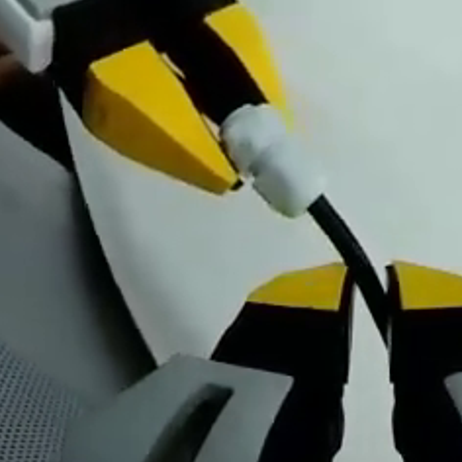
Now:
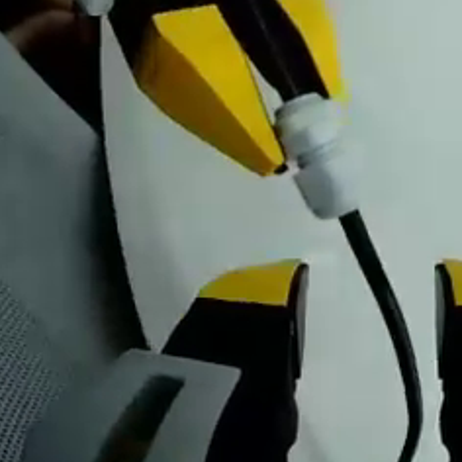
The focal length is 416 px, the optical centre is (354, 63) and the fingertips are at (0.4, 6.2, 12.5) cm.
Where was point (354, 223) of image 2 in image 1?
[321, 209]
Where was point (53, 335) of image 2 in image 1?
[57, 372]
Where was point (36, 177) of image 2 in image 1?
[15, 227]
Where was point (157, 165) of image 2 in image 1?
[131, 194]
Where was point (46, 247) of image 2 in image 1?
[39, 291]
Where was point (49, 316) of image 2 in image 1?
[50, 355]
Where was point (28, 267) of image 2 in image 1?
[23, 314]
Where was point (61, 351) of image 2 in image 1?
[66, 385]
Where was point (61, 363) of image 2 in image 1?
[67, 395]
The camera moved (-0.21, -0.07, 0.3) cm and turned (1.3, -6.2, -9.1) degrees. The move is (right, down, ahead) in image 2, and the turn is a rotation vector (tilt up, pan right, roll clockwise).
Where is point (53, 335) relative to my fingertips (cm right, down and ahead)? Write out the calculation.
Match in image 1: (57, 372)
Lens distortion: too large to triangulate
Depth ≈ 15.9 cm
Right of the camera ≈ -18.2 cm
Down from the camera ≈ 16.4 cm
From the fingertips = (right, down, depth) - fingertips = (-18.2, 16.4, 15.9) - (0.4, 6.2, 12.5) = (-18.6, 10.2, 3.4) cm
Is that point where the fingertips would close? no
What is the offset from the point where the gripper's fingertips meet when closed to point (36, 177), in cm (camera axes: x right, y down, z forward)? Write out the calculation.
Match in image 1: (15, 227)
Lens distortion: too large to triangulate
Depth ≈ 22.1 cm
Right of the camera ≈ -22.5 cm
Down from the camera ≈ 8.0 cm
From the fingertips = (right, down, depth) - fingertips = (-22.5, 8.0, 22.1) - (0.4, 6.2, 12.5) = (-22.9, 1.8, 9.6) cm
Is that point where the fingertips would close? no
